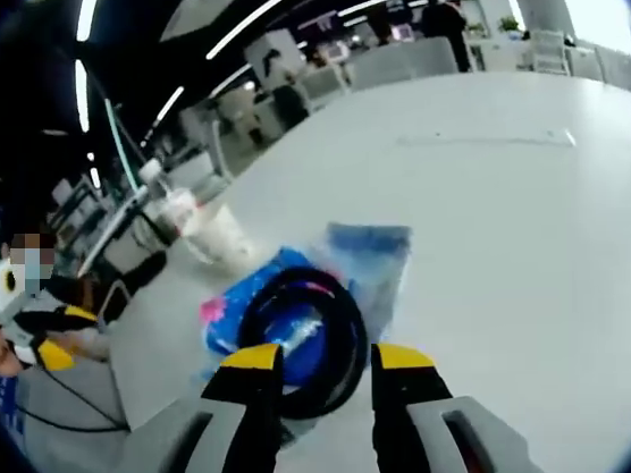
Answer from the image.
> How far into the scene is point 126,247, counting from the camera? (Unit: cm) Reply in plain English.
Relative to the camera, point 126,247 sits at a depth of 132.5 centimetres.
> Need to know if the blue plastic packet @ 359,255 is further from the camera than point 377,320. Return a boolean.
True
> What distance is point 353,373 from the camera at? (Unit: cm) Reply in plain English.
The camera is separated from point 353,373 by 12.5 centimetres.
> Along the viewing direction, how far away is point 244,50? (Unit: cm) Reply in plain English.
The distance between the lens and point 244,50 is 323.7 centimetres.
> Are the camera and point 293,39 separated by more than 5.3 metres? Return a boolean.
False
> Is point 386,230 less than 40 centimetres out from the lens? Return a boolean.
True
